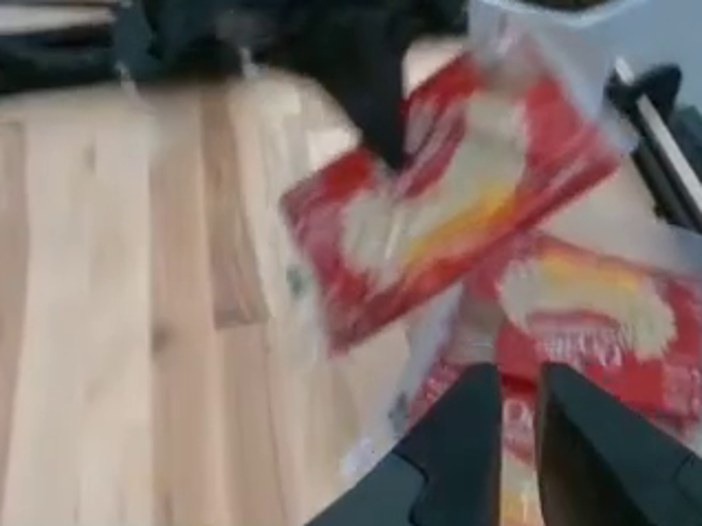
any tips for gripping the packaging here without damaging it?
Pinch it gently near an edge and avoid squeezing hard, since the packaging looks thin and could tear.
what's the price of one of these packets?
Can't tell the price from this photo.
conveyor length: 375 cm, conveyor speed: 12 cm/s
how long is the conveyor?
The conveyor is 375 cm long.
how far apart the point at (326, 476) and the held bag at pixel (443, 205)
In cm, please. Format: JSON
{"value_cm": 20.6}
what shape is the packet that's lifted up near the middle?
It's roughly rectangular and looks fairly flat.
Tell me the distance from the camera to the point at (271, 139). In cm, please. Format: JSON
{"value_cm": 64.1}
